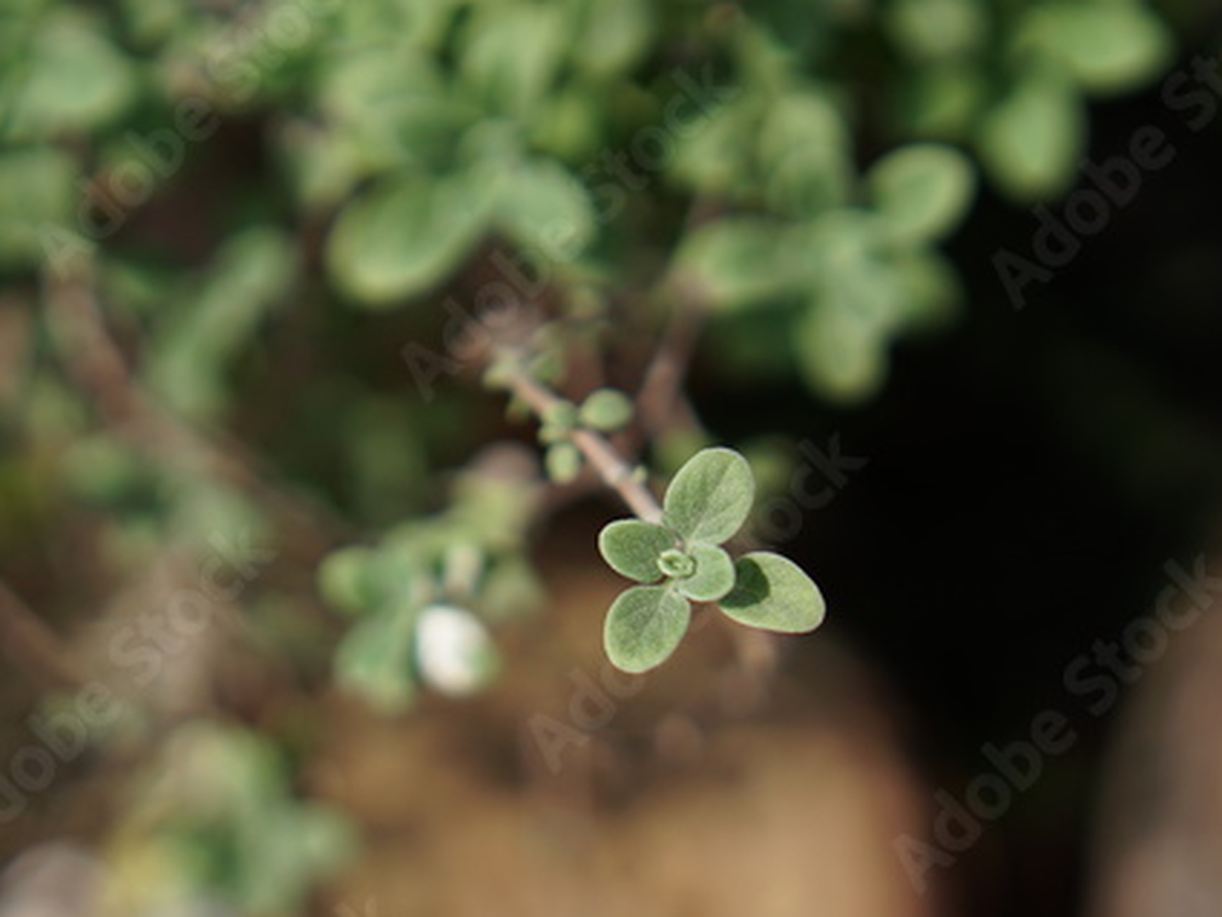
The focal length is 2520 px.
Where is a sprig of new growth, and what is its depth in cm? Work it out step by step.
Position in the image: (671, 538)
Edges: (504, 357), (777, 633)
Size in pixels = sqrt((777 - 504)^2 + (633 - 357)^2) = 388 px
True size: about 3.7 cm
Depth = focal length * true size / size in pixels = 2520 * 3.7 / 388 = 24.0 cm
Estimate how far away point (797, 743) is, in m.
0.416
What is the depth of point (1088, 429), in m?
0.464
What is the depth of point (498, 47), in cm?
29.8
